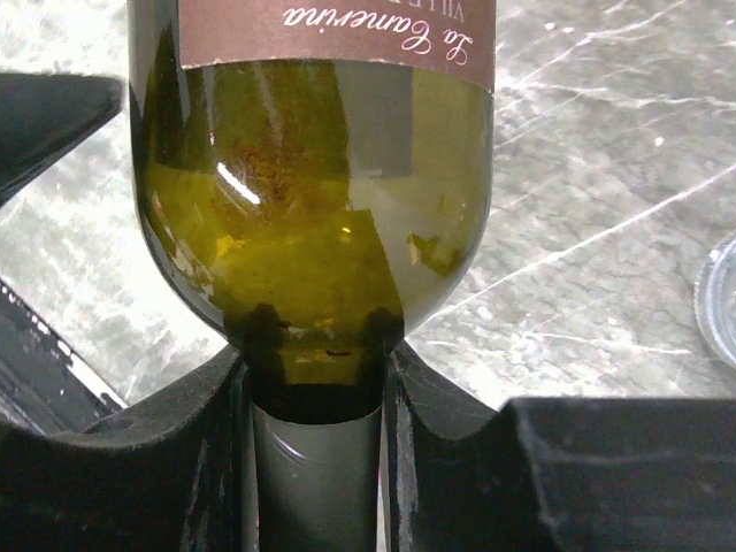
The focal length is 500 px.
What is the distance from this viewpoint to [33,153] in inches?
4.99

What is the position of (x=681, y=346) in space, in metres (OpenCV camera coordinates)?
(0.183, 0.041, 0.299)

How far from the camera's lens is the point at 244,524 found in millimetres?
105

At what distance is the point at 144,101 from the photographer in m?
0.10

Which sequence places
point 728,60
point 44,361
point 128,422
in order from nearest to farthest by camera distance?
point 128,422 → point 728,60 → point 44,361

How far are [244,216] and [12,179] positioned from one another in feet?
0.27

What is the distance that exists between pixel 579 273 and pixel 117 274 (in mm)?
300

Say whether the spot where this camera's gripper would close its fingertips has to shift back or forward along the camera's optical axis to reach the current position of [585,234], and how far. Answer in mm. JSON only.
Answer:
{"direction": "forward", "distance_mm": 154}

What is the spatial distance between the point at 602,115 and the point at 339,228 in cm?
26.9

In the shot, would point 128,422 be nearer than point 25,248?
Yes

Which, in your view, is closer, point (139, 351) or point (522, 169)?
point (522, 169)

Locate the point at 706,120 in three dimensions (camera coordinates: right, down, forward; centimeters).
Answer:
(19.5, -9.0, 29.4)

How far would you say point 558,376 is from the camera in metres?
0.31

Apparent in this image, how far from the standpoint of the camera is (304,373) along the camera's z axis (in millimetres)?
105

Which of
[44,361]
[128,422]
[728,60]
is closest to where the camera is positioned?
[128,422]

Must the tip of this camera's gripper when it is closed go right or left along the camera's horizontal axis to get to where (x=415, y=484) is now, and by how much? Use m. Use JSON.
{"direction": "right", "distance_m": 0.020}

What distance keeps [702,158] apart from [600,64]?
79 millimetres

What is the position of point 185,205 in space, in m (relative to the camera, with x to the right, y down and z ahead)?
(-0.034, -0.013, 0.091)

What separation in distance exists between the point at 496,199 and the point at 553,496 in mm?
289

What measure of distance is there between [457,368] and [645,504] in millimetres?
288

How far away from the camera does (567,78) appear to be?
0.30m

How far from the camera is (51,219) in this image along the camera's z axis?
13.38 inches

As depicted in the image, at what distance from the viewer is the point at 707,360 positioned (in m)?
0.30

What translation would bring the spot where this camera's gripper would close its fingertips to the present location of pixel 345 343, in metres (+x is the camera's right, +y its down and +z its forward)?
(0.008, -0.004, -0.047)

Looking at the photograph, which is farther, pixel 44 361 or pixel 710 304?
pixel 44 361

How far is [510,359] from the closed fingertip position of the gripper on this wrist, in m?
0.19

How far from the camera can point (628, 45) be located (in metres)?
0.30
